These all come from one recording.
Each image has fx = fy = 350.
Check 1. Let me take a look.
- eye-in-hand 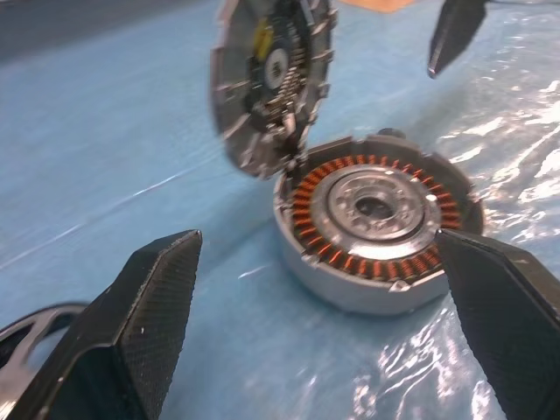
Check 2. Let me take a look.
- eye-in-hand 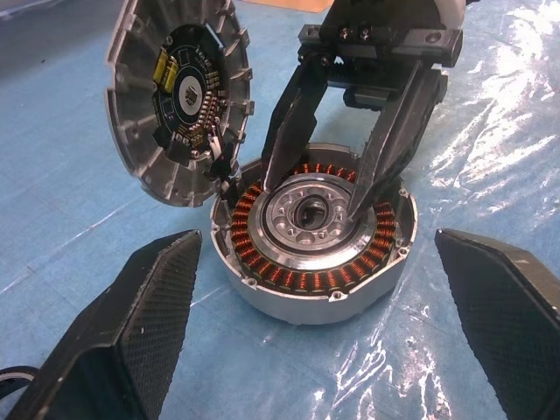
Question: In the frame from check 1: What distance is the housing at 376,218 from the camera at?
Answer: 15.8 cm.

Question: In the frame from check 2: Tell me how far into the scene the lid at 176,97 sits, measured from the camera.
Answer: 13.6 cm.

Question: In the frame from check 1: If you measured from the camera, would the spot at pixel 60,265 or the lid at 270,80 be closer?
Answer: The lid at 270,80.

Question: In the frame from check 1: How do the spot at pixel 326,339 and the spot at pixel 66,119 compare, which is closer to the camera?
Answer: The spot at pixel 326,339.

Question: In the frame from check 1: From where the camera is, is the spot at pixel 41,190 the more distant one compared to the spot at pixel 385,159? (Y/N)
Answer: Y.

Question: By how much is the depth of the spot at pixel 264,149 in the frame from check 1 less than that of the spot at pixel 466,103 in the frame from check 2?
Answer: 9.5 cm.

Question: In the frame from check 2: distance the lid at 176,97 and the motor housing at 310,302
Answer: 9.5 cm.

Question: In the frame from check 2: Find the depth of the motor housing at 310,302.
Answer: 13.0 cm.

